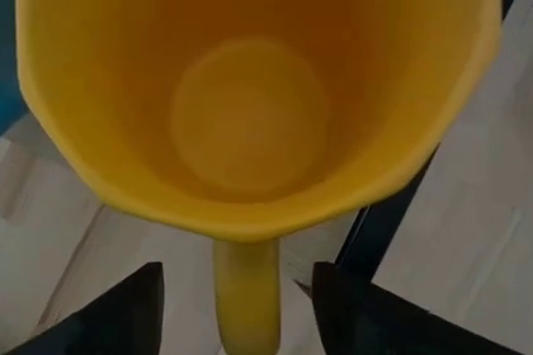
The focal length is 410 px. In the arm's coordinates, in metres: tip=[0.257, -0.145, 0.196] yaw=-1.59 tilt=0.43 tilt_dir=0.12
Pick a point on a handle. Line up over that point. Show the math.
Handle: at (246, 260)
Going straight down, the gripper lands at: (244, 284)
Gap right in the picture: about 0.000 m
Gap up in the picture: about 0.007 m
Picture right, in the arm's axes = (cos(yaw), sin(yaw)) = (cos(-1.59), sin(-1.59)) = (-0.019, -1.000)
Picture up, in the arm's axes = (-sin(yaw), cos(yaw)) = (1.000, -0.019)
Move = gap right * picture right + gap up * picture up = 0.000 * (-0.019, -1.000) + 0.007 * (1.000, -0.019) = (0.007, 0.000) m
Target = tip + move = (0.257, -0.145) + (0.007, 0.000) = (0.264, -0.145) m
Distance to move = sqrt(0.007^2 + 0.000^2) = 0.007 m
Lined up already (within 0.02 m)? 0.007 < 0.02, so yes
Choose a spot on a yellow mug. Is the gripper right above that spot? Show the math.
Yellow mug: at (246, 102)
Going straight down, the gripper lands at: (244, 284)
Gap right in the picture: about 0.003 m
Gap up in the picture: about 0.064 m
Picture right, in the arm's axes = (cos(yaw), sin(yaw)) = (cos(-1.59), sin(-1.59)) = (-0.019, -1.000)
Picture up, in the arm's axes = (-sin(yaw), cos(yaw)) = (1.000, -0.019)
Move = gap right * picture right + gap up * picture up = 0.003 * (-0.019, -1.000) + 0.064 * (1.000, -0.019) = (0.064, -0.004) m
Target = tip + move = (0.257, -0.145) + (0.064, -0.004) = (0.321, -0.149) m
Distance to move = sqrt(0.064^2 + (-0.004)^2) = 0.064 m
Lined up (within 0.02 m)? 0.064 >= 0.02, so no
